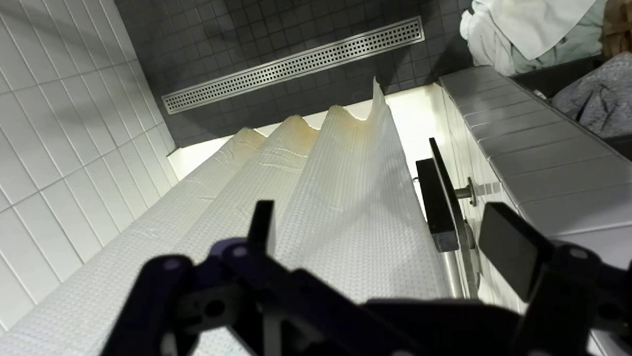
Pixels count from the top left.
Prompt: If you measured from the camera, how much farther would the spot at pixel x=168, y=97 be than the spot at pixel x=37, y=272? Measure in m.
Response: 0.47 m.

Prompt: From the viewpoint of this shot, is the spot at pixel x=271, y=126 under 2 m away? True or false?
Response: true

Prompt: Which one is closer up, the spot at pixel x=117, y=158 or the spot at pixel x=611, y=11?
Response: The spot at pixel x=611, y=11 is closest.

